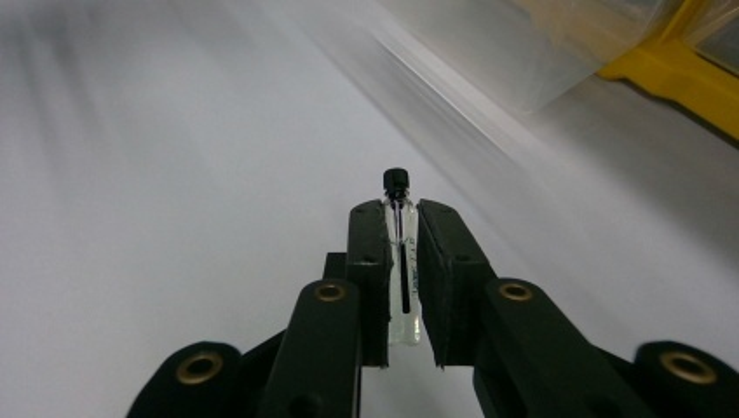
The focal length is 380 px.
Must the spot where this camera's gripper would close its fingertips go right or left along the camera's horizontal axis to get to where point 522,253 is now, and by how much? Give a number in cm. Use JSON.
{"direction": "right", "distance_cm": 5.4}

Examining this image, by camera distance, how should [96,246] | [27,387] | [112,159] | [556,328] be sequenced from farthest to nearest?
[112,159] → [96,246] → [27,387] → [556,328]

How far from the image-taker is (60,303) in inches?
6.52

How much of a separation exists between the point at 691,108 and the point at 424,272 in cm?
16.7

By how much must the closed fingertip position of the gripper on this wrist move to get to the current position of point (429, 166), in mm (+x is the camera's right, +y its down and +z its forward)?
(20, -27, 68)

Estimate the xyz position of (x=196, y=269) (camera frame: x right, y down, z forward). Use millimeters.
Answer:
(-76, 27, 167)

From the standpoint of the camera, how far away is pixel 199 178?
0.19 m

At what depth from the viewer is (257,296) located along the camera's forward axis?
6.22 inches

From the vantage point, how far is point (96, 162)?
0.20m

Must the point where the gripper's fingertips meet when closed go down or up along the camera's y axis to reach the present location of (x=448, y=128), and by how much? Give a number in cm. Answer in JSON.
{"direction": "up", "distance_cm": 4.7}

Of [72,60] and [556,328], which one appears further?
[72,60]

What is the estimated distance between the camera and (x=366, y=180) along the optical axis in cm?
18.0

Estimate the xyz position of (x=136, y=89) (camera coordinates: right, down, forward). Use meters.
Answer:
(-0.142, -0.073, 0.230)

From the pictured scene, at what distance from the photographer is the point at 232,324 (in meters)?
0.15

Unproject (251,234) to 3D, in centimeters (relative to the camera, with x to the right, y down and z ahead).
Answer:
(-5.3, 1.2, 17.3)

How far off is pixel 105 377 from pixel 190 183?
0.09m

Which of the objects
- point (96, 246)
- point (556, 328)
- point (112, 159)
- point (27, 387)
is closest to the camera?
point (556, 328)

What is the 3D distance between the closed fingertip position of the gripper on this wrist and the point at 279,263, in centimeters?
7.2

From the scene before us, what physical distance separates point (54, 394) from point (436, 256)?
0.17 meters

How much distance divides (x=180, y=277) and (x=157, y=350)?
31 millimetres

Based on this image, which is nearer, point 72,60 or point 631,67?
point 631,67

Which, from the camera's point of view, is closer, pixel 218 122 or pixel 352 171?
pixel 352 171

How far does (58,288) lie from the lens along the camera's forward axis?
16.9cm

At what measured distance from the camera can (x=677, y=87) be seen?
0.553ft

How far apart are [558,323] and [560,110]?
0.16 meters

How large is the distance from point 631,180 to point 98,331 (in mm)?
238

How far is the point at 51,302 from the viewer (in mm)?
166
